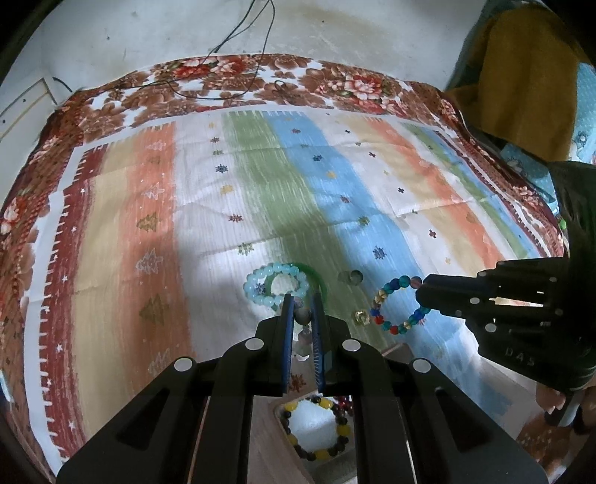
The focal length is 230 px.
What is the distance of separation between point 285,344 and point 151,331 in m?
0.215

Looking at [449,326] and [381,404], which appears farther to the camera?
[449,326]

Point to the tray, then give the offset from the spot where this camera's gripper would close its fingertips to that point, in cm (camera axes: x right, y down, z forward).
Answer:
(313,425), offset (1.3, 15.3, 5.6)

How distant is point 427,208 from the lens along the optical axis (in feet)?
1.415

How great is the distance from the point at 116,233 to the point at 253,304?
23.7 cm

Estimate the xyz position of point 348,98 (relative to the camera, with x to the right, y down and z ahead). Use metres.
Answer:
(0.176, -0.556, 0.719)

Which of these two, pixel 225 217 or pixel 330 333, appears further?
pixel 225 217

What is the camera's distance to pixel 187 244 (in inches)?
10.98

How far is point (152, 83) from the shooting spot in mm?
511

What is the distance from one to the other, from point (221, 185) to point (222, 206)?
0.153ft

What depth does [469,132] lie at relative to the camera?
88.5 centimetres

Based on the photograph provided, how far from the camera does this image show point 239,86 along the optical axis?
59.3cm

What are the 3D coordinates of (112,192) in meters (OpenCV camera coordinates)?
(-0.336, -0.095, 0.295)

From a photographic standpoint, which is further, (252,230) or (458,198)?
(458,198)

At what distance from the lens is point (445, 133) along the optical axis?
32.46 inches

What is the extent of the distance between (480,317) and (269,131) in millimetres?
509

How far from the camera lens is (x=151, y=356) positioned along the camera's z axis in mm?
190

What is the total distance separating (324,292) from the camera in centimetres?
28.4
